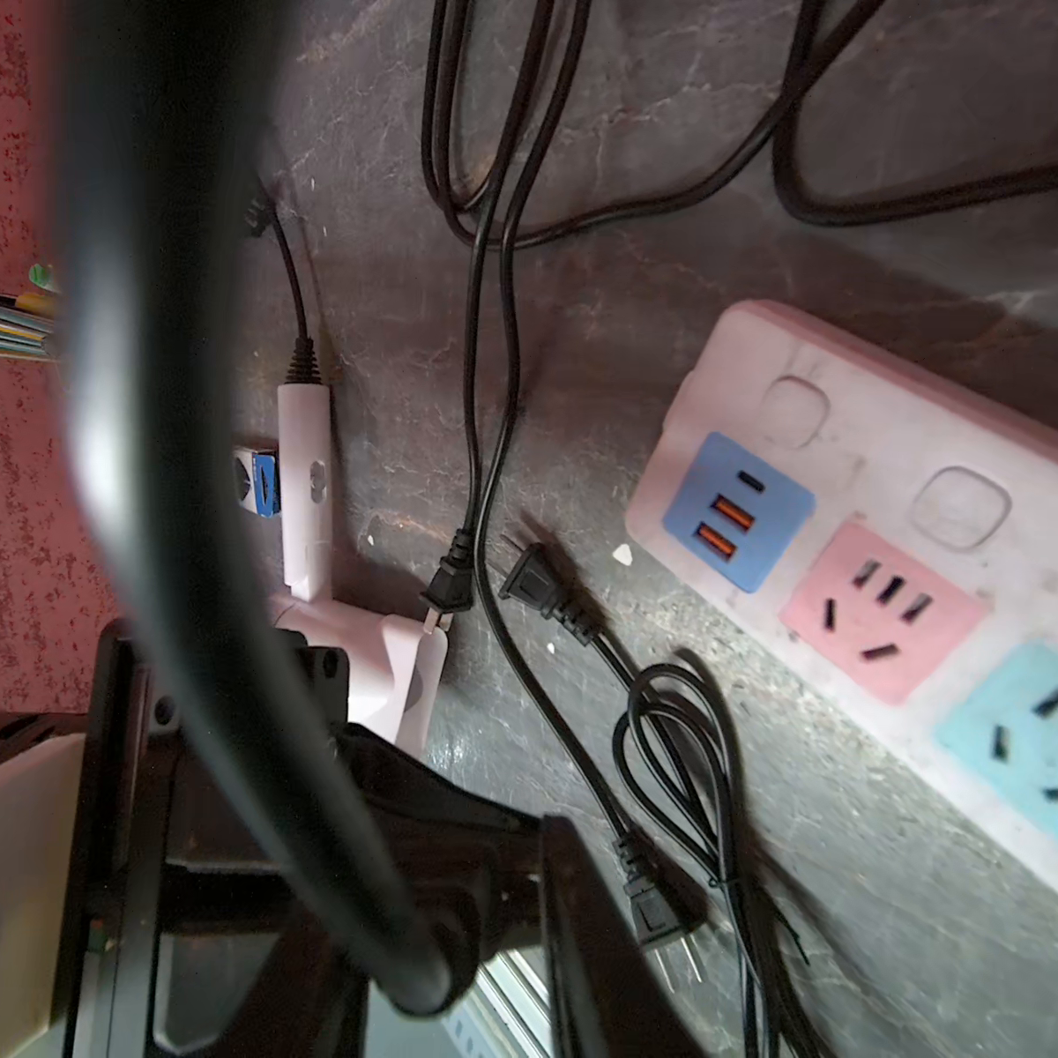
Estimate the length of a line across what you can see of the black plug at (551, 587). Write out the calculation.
Physical size ≈ 3.9 cm
Endpoints: (513, 566), (592, 610)
Size in pixels = √((592 − 513)² + (610 − 566)²) = 90 px
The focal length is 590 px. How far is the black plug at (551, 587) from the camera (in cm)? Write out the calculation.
Depth = focal length × physical size ÷ size in pixels = 590 × 3.9 ÷ 90 = 25.6 cm
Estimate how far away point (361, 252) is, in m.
0.343
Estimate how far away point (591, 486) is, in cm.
25.0
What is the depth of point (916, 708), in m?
0.149
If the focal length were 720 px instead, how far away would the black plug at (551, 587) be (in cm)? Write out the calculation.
Depth = focal length × physical size ÷ size in pixels = 720 × 3.9 ÷ 90 = 31.2 cm
